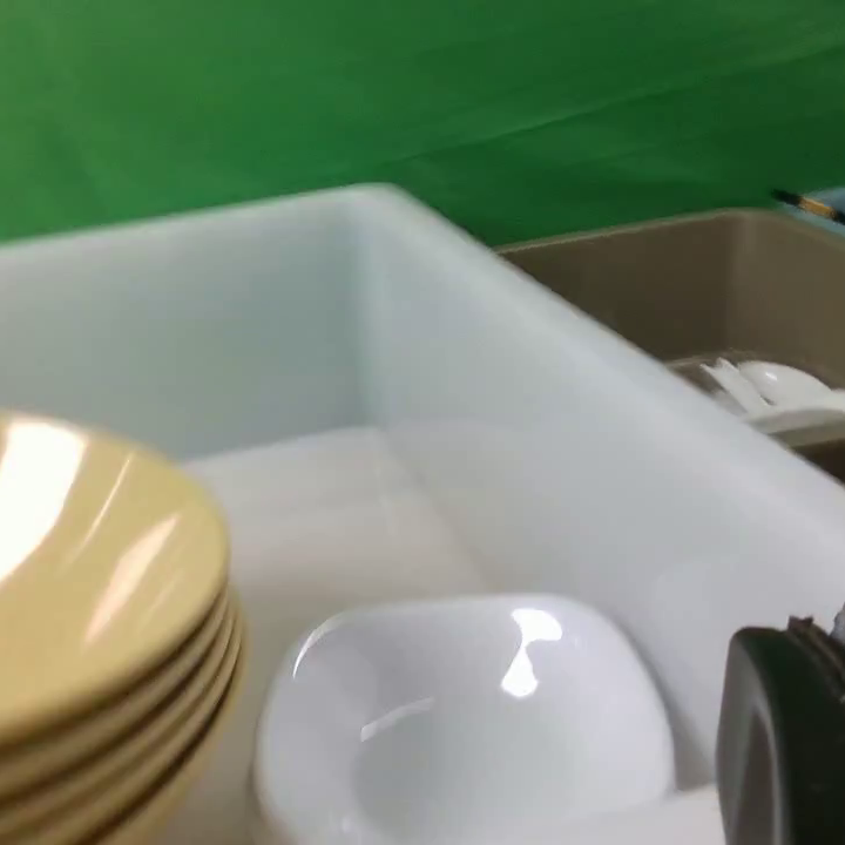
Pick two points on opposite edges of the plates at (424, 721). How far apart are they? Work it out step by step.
True size ≈ 13.2 cm
Endpoints: (259, 731), (664, 708)
Size in pixels = √((664 - 259)² + (731 - 708)²) = 406 px
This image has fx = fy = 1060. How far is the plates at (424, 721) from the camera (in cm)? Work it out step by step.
Depth = focal length · true size / size in pixels = 1060 · 13.2 / 406 = 34.5 cm
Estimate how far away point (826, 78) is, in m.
0.695
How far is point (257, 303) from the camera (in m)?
0.595
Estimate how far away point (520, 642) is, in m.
0.374
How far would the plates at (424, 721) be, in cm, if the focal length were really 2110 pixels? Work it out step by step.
Depth = focal length · true size / size in pixels = 2110 · 13.2 / 406 = 68.6 cm
